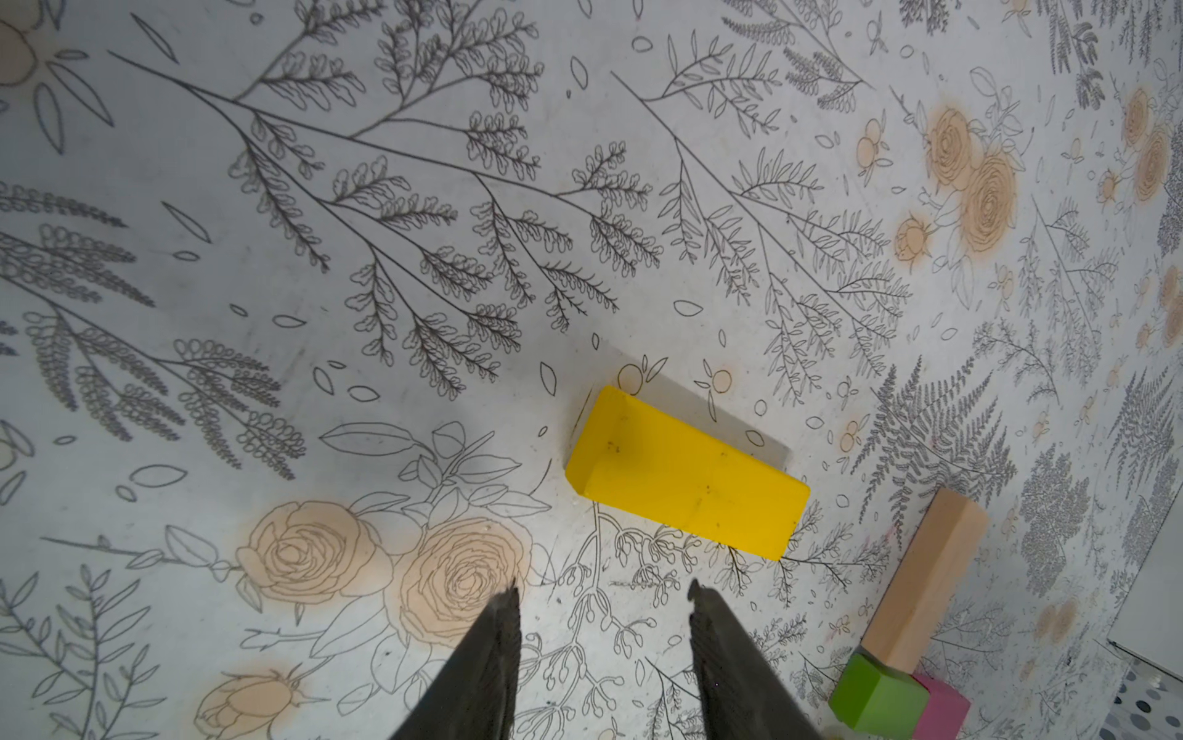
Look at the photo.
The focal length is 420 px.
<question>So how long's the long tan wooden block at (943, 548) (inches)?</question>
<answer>Approx. 3.4 inches.</answer>
